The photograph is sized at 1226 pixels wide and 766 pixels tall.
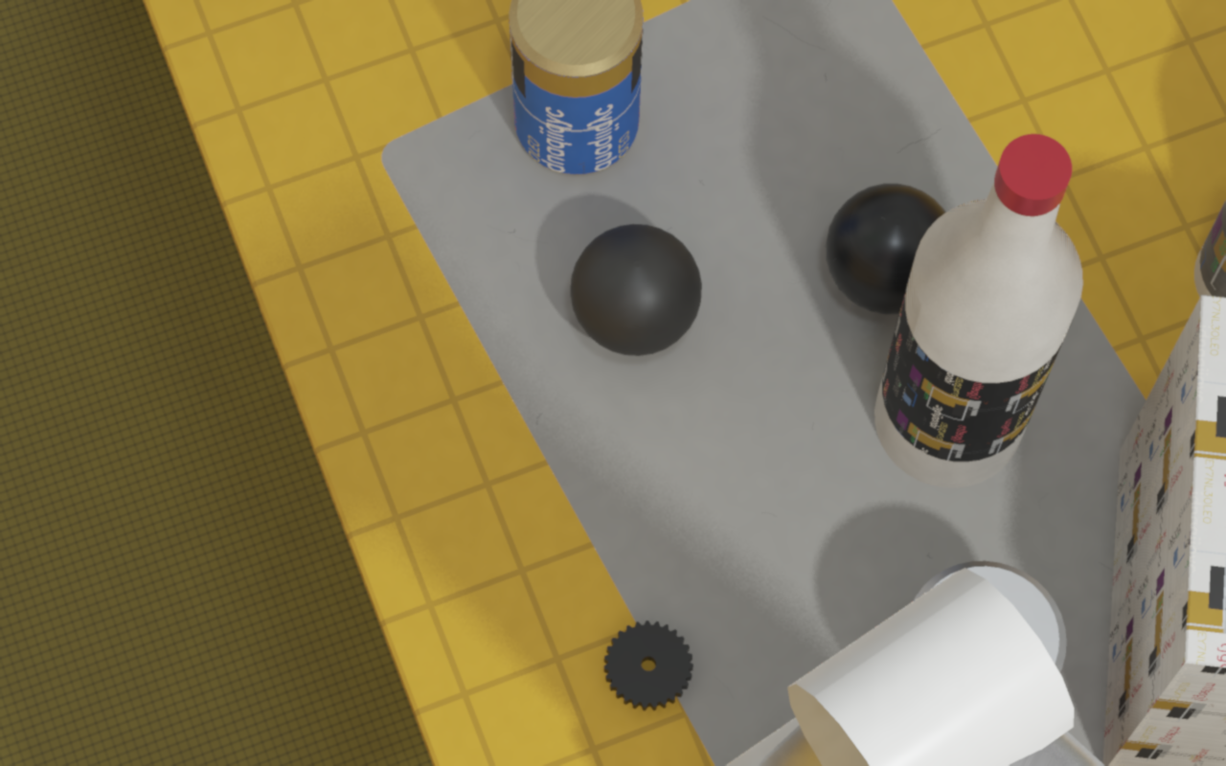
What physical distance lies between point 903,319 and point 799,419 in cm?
14.6

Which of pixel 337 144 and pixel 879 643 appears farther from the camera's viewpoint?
pixel 337 144

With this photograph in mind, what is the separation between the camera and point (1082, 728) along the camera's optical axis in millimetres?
1404

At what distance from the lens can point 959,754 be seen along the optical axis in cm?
94.0

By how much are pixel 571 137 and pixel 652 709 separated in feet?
0.962

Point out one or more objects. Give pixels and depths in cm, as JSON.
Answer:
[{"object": "can", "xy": [577, 80], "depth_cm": 140.0}, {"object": "ball", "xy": [878, 243], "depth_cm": 142.5}]

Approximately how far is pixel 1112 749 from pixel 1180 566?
0.164 metres

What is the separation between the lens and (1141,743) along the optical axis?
133.3 centimetres

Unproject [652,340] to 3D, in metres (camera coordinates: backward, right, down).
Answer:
(-1.429, 0.020, -0.021)

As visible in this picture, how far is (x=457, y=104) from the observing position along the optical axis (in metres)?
1.521

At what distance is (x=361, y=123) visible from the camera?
4.976ft

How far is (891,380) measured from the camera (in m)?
1.388

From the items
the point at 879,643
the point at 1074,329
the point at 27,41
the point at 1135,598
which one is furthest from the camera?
the point at 27,41

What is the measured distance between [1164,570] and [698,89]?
39.7cm

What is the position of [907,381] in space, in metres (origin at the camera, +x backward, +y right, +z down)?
(-1.358, 0.140, -0.001)

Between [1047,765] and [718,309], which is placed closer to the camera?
[1047,765]

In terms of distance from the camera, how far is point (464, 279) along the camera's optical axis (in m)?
1.485

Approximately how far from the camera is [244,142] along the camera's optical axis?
1.512 metres
